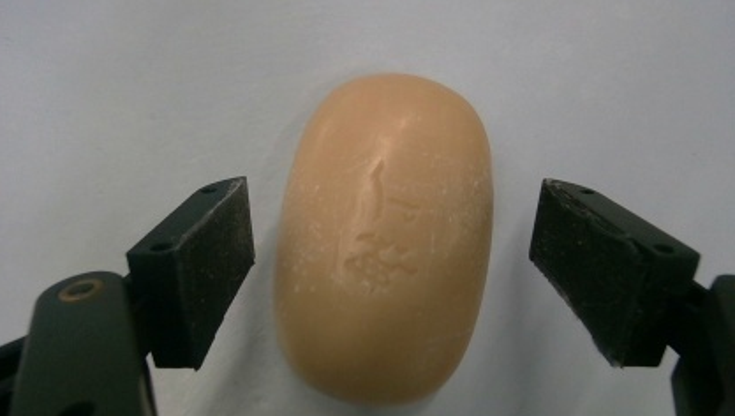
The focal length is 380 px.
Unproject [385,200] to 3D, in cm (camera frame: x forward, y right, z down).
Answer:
(9.8, 0.4, -0.2)

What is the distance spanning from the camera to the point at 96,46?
5.15 inches

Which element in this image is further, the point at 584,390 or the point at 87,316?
the point at 584,390

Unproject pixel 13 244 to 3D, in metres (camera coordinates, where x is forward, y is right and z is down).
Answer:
(0.122, -0.113, 0.012)

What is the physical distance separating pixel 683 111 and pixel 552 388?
0.104 metres

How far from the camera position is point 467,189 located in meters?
0.100

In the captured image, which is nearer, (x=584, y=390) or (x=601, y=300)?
(x=601, y=300)

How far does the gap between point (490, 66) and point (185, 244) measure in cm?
11.2

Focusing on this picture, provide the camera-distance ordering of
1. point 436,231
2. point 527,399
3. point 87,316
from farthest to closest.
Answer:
point 527,399 > point 436,231 > point 87,316

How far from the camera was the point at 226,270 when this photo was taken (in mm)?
88

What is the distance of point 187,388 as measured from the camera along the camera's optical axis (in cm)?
11.7

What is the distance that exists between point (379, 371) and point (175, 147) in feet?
0.314

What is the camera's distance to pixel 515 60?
0.434 feet

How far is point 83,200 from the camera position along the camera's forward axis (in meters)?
0.124

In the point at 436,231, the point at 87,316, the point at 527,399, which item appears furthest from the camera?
the point at 527,399

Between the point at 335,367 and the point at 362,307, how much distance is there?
0.017m

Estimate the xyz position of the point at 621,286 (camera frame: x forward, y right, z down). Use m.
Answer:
(0.073, 0.049, 0.015)

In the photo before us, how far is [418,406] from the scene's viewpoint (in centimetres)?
11.7

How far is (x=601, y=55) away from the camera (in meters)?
0.133

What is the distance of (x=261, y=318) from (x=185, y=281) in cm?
5.3

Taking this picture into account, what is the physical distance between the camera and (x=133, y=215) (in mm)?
124

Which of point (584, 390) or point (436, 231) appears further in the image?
point (584, 390)

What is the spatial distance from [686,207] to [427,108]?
0.097 meters
